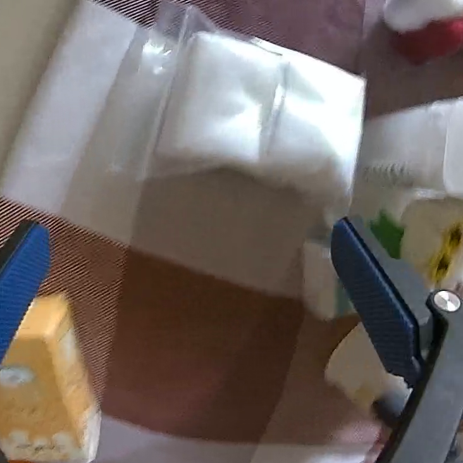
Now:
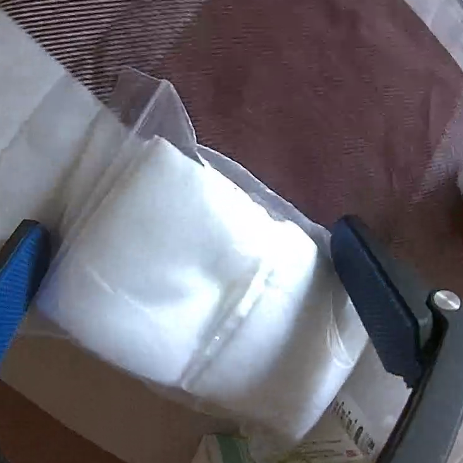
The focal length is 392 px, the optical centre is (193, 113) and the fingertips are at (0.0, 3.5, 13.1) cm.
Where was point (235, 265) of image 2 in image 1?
[264, 82]
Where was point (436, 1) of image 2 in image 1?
out of view
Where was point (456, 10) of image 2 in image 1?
out of view
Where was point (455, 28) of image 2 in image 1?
out of view
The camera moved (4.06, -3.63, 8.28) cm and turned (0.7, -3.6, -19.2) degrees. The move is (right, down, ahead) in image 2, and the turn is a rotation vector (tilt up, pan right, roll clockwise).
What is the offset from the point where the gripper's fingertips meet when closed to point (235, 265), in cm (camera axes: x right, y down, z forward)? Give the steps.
Match in image 1: (264, 82)
Lens distortion: small
Without the rotation = (264, 82) rotated by (-0.7, 3.6, 19.2) degrees = (295, 116)
Disparity in y = 116 - 265 = -149 px
Pixels from centre = 116 - 113 = 3 px
Depth = (focal length · move down - pixels from centre · move ahead) / disparity = (392 · (-3.63) - 3 · 8.28) / (-149) = (-1422.96 - 24.84) / (-149) = -1447.8 / (-149) = 9.7 cm
Right of the camera ≈ 1.1 cm
Down from the camera ≈ 4.0 cm
Offset = (right, down, depth) - fingertips = (1.1, 4.0, 9.7) - (0.0, 3.5, 13.1) = (1.1, 0.5, -3.4) cm
Is that point where the fingertips would close? maybe
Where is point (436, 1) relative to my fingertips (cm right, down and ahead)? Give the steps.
Match in image 1: out of view, so can't triangulate
Estimated depth ≈ 13.7 cm
Right of the camera ≈ 10.2 cm
Down from the camera ≈ -4.7 cm
Offset = (right, down, depth) - fingertips = (10.2, -4.7, 13.7) - (0.0, 3.5, 13.1) = (10.2, -8.2, 0.6) cm
Is that point where the fingertips would close? no
